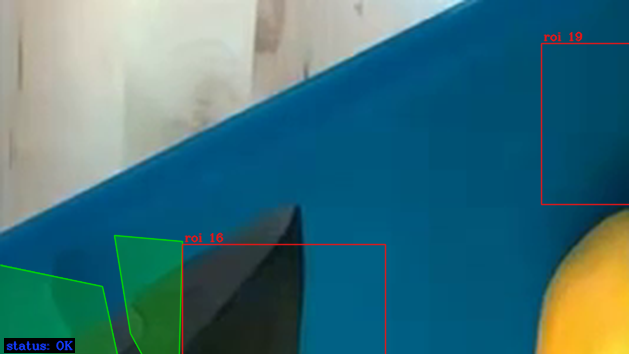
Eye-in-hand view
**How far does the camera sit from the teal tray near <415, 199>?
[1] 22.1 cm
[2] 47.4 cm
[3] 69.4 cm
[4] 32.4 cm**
1

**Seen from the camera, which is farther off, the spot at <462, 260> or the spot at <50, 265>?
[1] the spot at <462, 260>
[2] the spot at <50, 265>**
2

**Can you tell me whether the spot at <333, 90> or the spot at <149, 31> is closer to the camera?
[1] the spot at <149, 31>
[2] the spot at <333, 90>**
2

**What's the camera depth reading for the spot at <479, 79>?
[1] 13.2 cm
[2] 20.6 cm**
2

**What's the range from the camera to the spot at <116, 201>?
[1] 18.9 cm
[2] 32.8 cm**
1

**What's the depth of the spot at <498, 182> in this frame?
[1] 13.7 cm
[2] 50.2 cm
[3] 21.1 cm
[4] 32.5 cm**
3

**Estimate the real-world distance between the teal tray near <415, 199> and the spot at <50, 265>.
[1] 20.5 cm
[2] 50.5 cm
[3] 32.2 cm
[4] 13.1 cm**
4

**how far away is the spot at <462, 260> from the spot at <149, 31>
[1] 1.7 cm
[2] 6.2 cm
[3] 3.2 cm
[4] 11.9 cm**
4

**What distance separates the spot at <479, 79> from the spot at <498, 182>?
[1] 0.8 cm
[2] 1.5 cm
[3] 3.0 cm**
3

